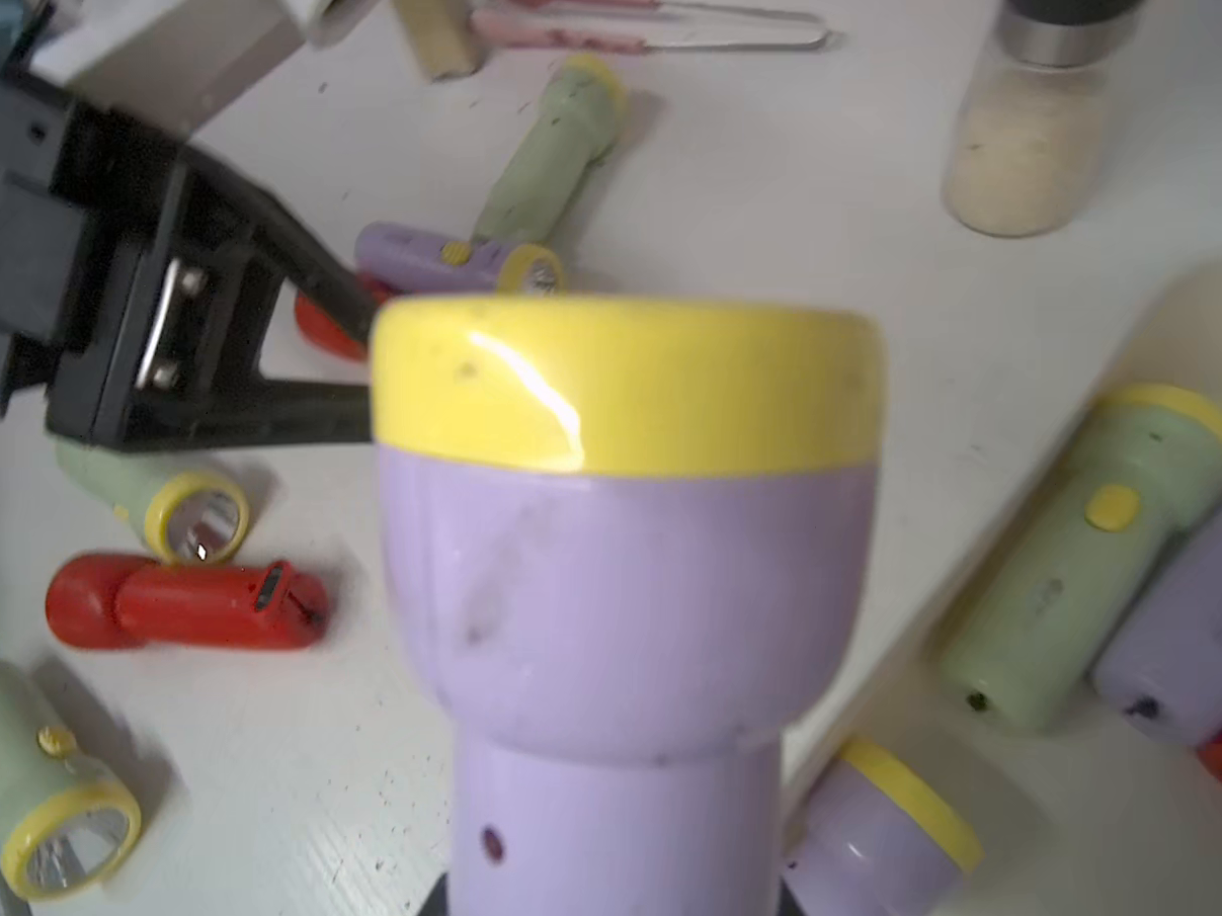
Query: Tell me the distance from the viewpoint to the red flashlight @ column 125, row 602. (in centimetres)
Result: around 31 cm
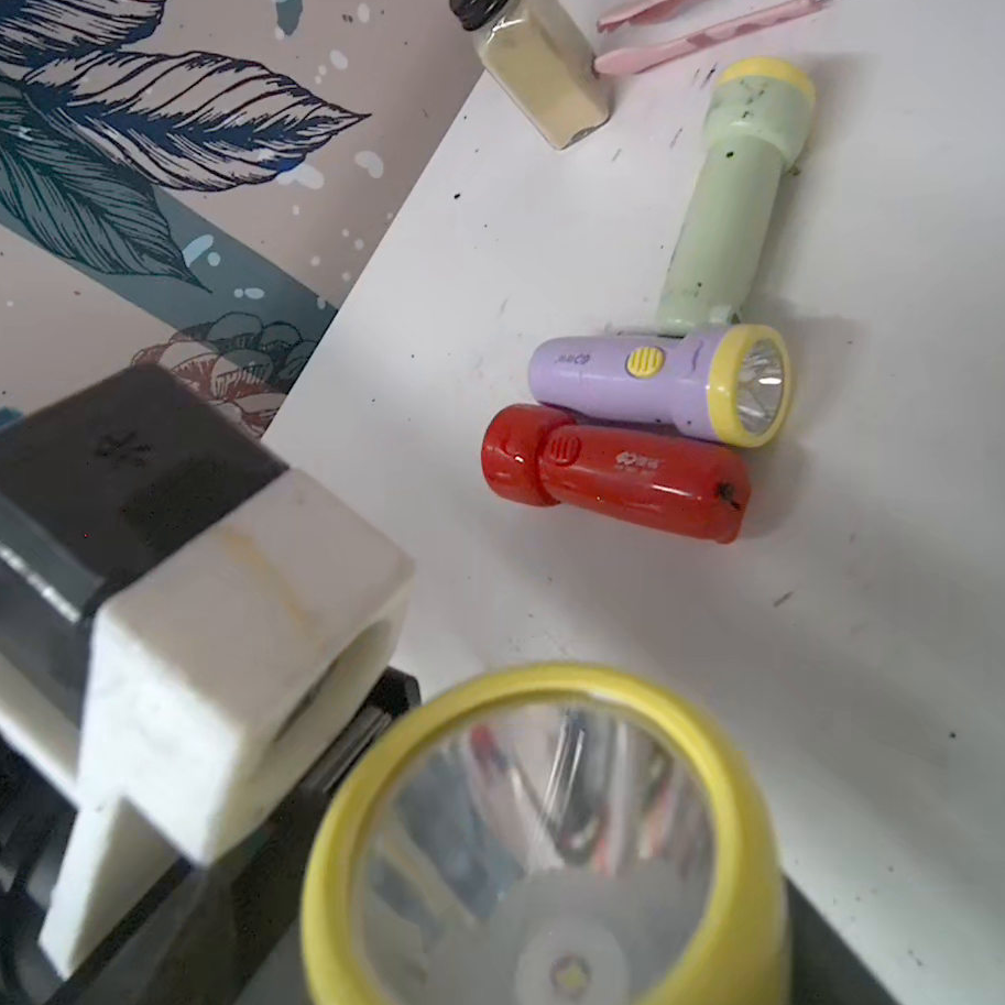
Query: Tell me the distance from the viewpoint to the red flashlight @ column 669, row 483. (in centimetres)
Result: around 29 cm
